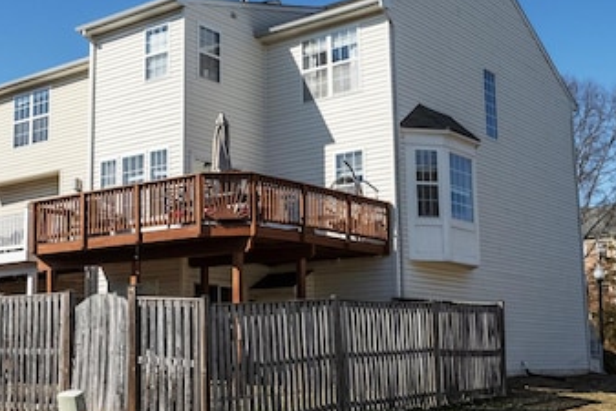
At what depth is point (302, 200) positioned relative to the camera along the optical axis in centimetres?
1823

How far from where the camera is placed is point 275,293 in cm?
2255

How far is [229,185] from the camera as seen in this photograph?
17.4 metres

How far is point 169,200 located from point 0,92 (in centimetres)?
1238

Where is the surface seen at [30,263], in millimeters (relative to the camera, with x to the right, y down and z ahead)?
(-6816, 1435, 20785)

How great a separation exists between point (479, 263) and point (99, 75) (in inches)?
449

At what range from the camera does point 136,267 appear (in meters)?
19.1

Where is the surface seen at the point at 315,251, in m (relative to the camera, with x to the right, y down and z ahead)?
(0.15, 1.03, 19.78)

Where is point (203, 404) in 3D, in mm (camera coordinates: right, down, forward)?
(-1239, 2364, 10231)

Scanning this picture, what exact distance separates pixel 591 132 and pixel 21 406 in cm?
3904

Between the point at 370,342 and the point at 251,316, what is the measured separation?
3.07 meters

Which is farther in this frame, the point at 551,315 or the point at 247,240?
the point at 551,315

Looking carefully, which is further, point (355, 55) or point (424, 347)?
point (355, 55)

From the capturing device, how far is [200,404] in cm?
1028

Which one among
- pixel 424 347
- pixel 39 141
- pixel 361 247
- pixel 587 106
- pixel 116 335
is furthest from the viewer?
pixel 587 106

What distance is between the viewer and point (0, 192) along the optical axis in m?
27.7

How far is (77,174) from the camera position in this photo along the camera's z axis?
24671 mm

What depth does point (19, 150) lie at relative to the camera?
2636cm

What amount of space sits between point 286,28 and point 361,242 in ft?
22.0

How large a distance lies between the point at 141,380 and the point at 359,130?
1225 cm

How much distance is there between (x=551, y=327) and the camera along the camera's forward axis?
27146 millimetres

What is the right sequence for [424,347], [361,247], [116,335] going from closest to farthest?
[116,335] → [424,347] → [361,247]

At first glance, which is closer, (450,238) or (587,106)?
(450,238)
